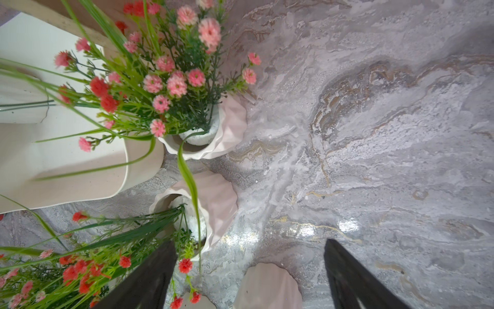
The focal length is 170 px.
(1) Which way should the gripper drift, right or left, to steer clear of the potted gypsophila at (47, 279)?
Solution: Right.
(2) With pixel x increasing to the right, is the potted gypsophila at (47, 279)'s x-coordinate minus the image centre's x negative or positive?
Solution: Negative.
